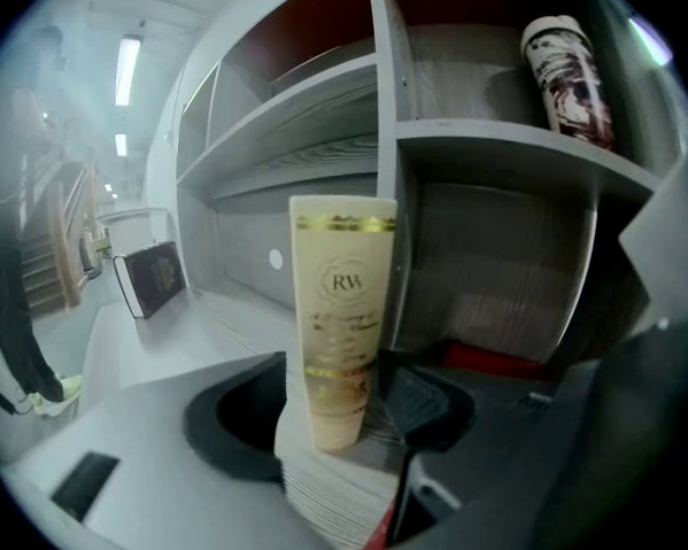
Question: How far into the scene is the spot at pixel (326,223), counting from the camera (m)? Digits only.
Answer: 0.066

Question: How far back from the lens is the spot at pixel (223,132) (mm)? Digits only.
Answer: 215

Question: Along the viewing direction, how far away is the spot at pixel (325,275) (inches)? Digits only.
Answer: 3.5

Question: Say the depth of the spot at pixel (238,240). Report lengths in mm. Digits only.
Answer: 458

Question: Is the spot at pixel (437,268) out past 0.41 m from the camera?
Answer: No.

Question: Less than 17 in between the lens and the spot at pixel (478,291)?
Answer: Yes.

